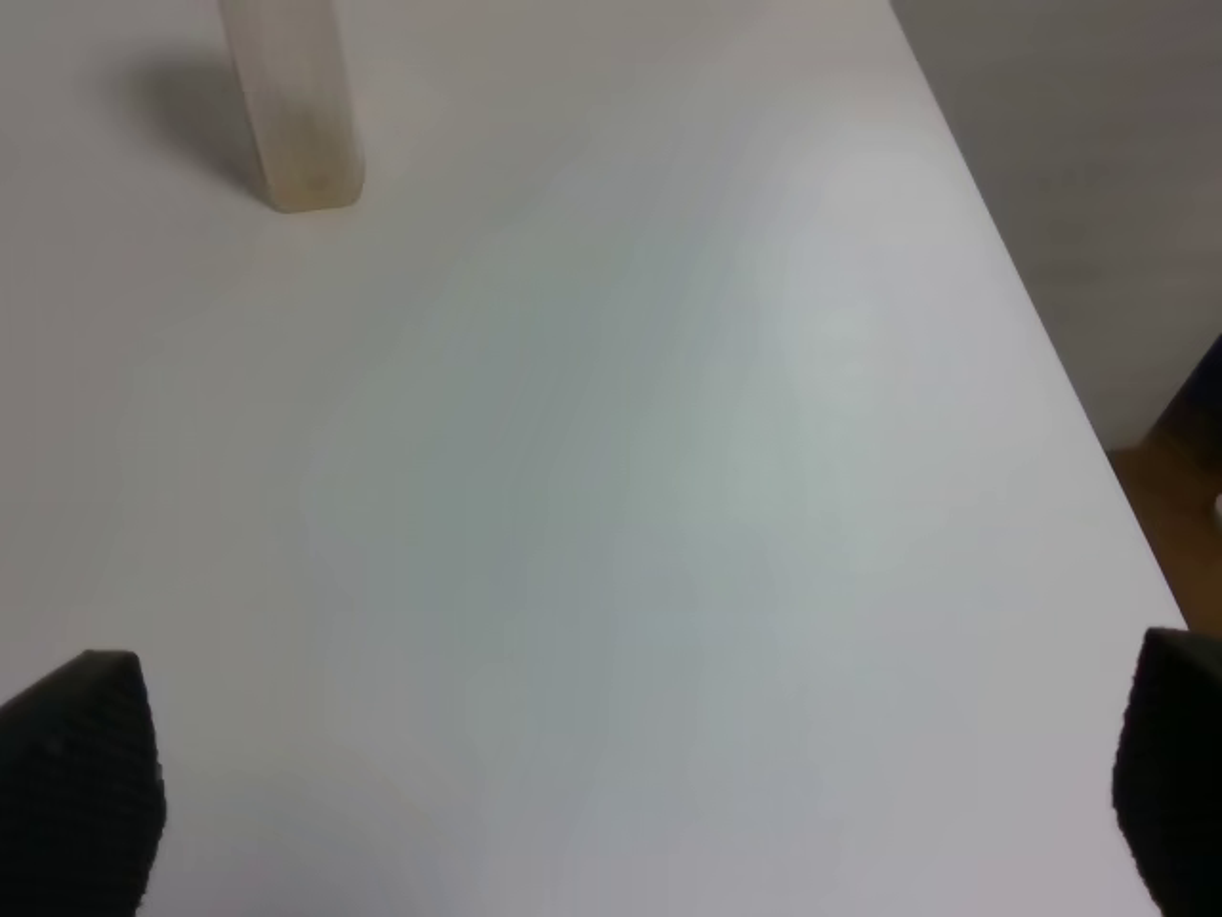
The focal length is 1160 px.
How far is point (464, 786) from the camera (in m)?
0.335
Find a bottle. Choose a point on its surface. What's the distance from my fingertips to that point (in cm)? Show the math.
Where the fingertips would meet: pixel (639, 749), depth: about 12.0 cm
Bottle: pixel (287, 48), depth: about 44.4 cm
Forward = object depth - fingertip depth = 44.4 - 12.0 = 32.4 cm
Right of the fingertips: about -12.6 cm
Down from the fingertips: about -18.5 cm
Distance = sqrt(forward^2 + right^2 + down^2) = sqrt(32.4^2 + (-12.6)^2 + (-18.5)^2) = 39.4 cm
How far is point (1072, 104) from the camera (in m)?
0.954
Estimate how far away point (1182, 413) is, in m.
1.474
